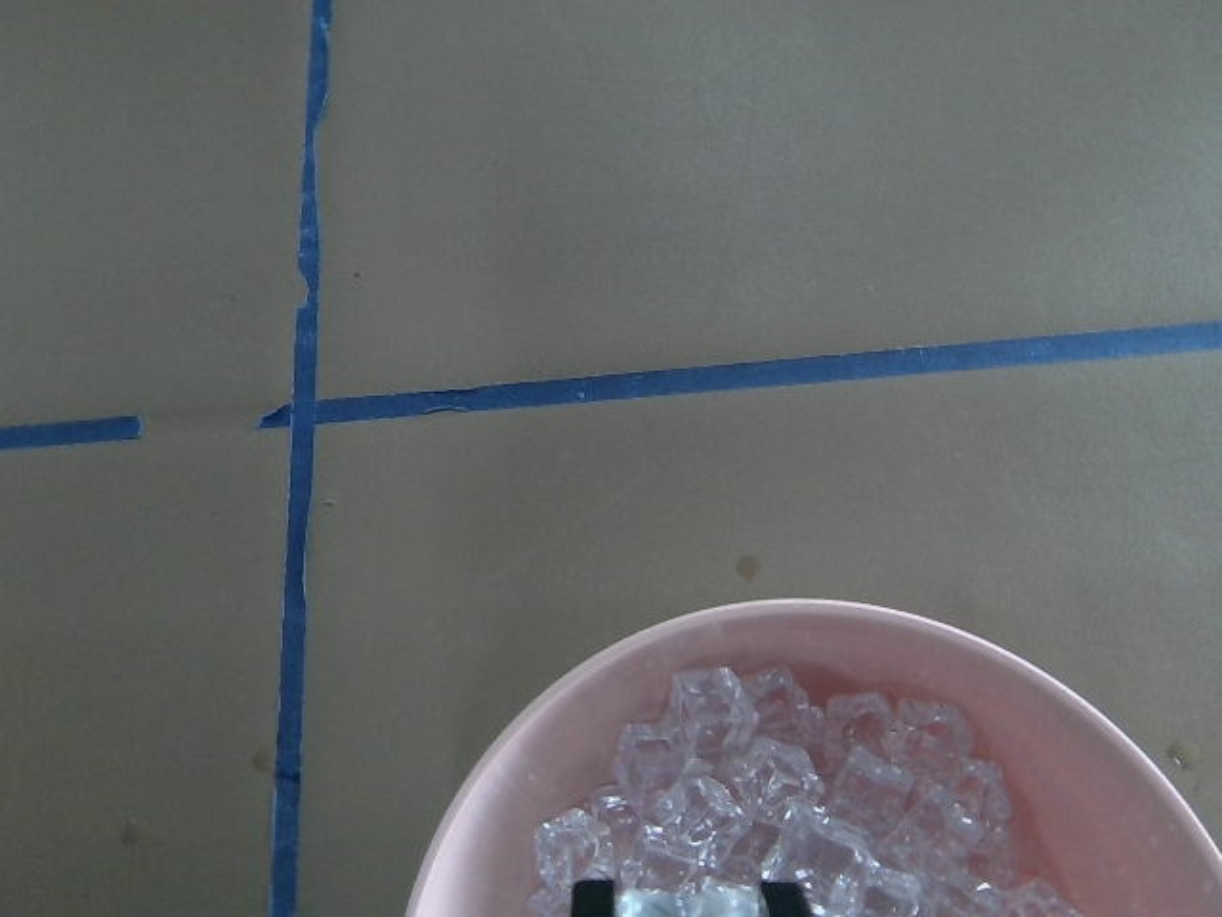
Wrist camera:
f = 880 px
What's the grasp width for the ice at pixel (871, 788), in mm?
21 mm, roughly.

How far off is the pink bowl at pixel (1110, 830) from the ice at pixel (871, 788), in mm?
approx 63 mm

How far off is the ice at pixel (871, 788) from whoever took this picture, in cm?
26.2 cm.

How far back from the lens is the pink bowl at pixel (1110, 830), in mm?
The camera is 225 mm from the pink bowl at pixel (1110, 830).

